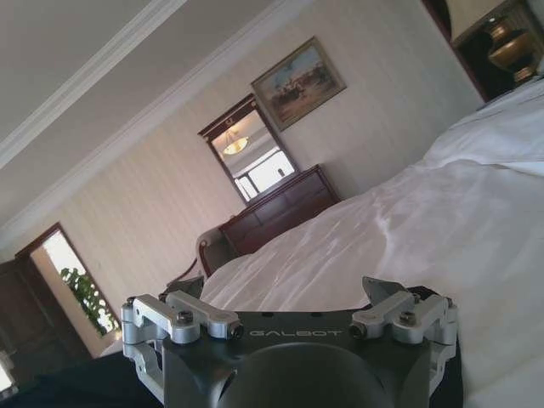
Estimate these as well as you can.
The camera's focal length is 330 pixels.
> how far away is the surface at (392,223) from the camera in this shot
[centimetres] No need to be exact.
Around 66 cm.
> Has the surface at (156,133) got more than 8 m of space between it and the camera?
No.
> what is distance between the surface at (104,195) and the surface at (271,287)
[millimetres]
Around 3951 mm.
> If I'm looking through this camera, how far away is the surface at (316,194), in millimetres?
Around 3030 mm.
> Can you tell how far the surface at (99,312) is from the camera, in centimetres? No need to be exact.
Around 446 cm.
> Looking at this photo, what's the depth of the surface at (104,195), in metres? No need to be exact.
Around 4.11 m.
